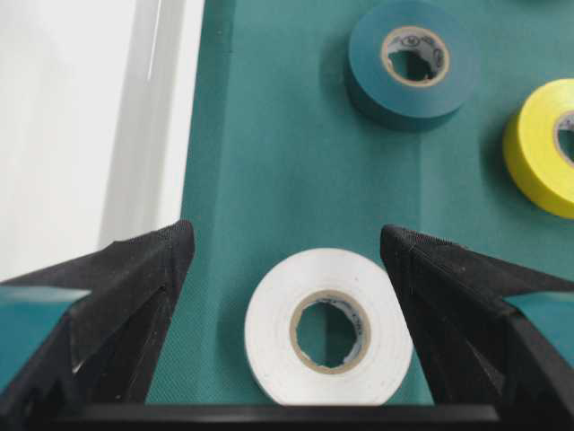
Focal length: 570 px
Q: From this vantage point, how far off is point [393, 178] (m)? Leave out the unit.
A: 0.298
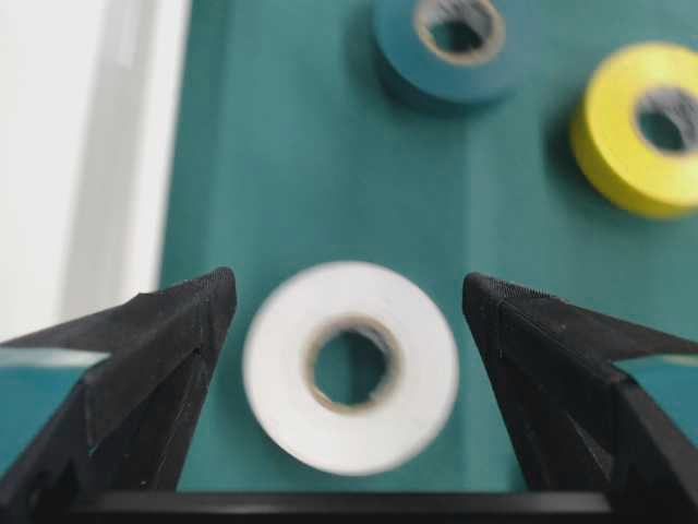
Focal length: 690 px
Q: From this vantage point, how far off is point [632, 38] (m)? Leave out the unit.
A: 0.325
